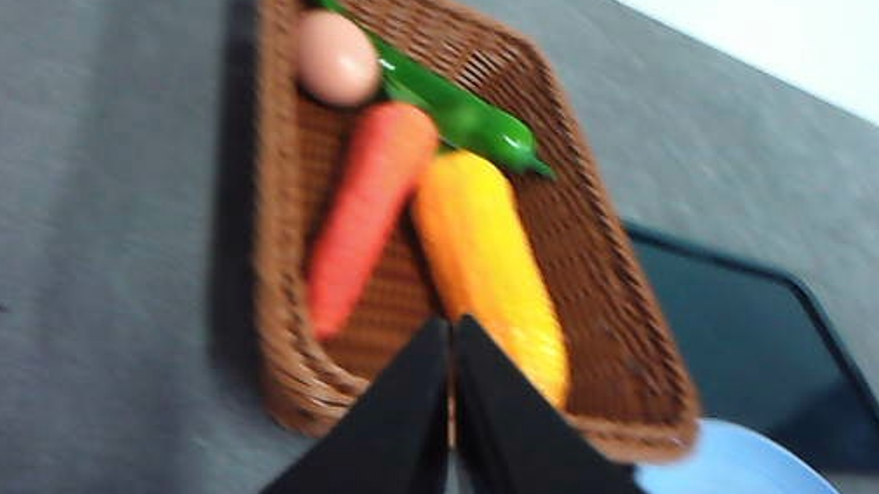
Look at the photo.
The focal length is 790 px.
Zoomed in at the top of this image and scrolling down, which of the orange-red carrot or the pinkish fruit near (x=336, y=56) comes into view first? the pinkish fruit
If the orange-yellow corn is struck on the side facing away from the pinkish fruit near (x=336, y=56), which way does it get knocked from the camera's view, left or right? left
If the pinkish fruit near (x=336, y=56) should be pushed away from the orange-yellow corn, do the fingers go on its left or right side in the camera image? right
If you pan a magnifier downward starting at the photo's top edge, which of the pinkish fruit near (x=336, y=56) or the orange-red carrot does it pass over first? the pinkish fruit
